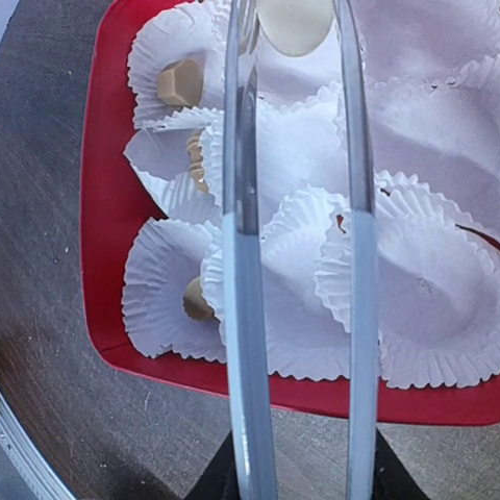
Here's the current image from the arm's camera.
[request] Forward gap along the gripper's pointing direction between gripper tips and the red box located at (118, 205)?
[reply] 9.1 cm
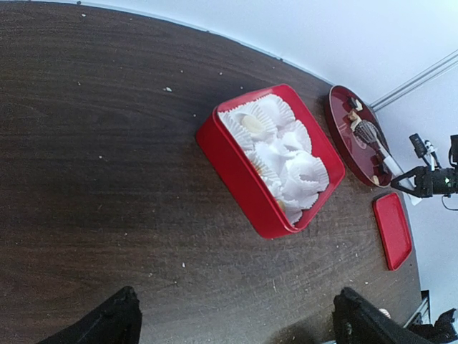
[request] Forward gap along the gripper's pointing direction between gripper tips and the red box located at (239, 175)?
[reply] 20.2 cm
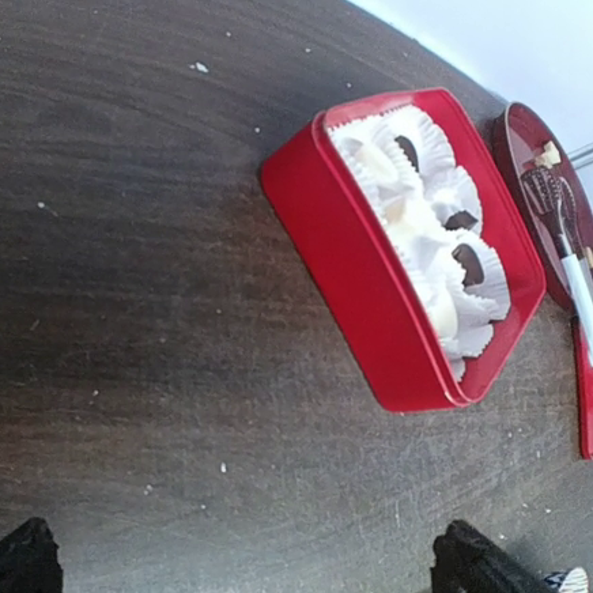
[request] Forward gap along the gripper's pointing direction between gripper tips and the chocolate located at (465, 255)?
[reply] 25.0 cm
